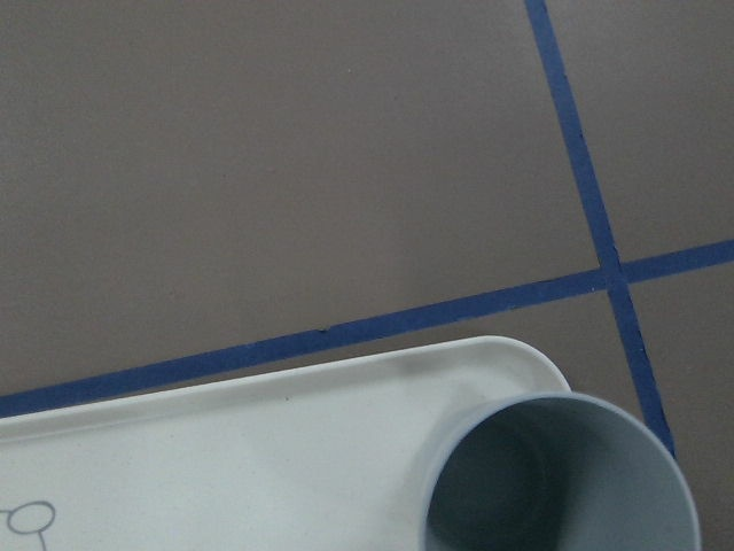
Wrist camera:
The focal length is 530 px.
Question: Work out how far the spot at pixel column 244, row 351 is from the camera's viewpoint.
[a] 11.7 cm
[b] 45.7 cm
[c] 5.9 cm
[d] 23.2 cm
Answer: [d] 23.2 cm

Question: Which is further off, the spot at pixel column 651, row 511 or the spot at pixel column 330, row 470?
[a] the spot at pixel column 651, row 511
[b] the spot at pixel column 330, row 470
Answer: [b] the spot at pixel column 330, row 470

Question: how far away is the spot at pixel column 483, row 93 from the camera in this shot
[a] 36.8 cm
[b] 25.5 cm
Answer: [b] 25.5 cm

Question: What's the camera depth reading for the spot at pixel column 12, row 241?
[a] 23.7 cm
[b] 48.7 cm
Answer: [a] 23.7 cm

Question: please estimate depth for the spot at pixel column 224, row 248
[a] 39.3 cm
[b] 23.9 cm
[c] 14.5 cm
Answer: [b] 23.9 cm

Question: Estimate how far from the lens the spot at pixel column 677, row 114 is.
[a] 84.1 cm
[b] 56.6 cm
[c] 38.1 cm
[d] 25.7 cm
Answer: [d] 25.7 cm

